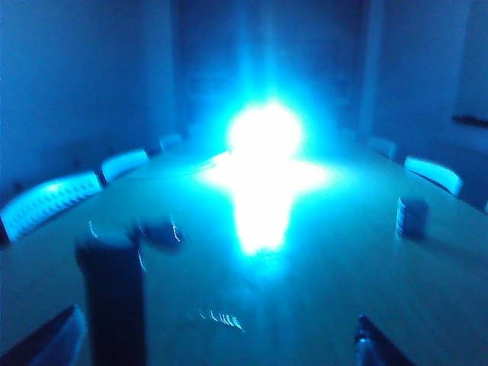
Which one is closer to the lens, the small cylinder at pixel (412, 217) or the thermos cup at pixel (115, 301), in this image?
The thermos cup.

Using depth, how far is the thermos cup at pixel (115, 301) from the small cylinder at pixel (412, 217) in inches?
29.6 in.

